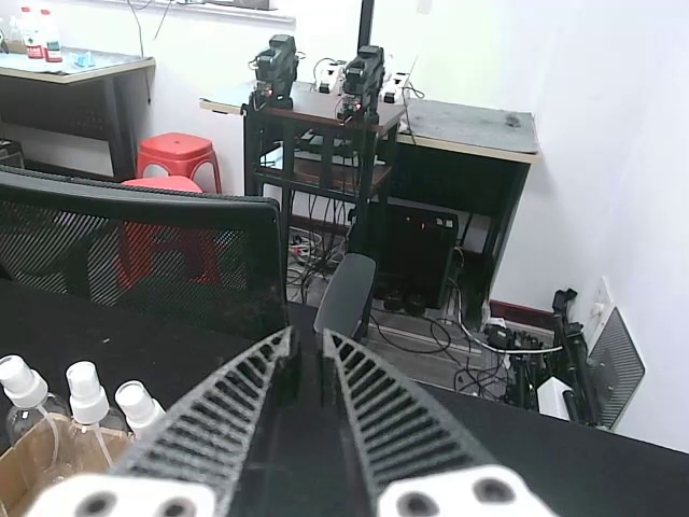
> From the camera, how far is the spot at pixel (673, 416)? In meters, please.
The spot at pixel (673, 416) sits about 0.829 m away.
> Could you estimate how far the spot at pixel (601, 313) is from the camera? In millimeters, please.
1316 mm from the camera.
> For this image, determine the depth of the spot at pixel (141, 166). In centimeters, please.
Approximately 184.7 cm.
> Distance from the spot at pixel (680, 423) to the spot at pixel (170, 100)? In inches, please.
The distance is about 74.5 in.
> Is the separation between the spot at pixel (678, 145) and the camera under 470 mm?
no
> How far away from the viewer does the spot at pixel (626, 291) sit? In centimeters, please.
Around 119.6 cm.
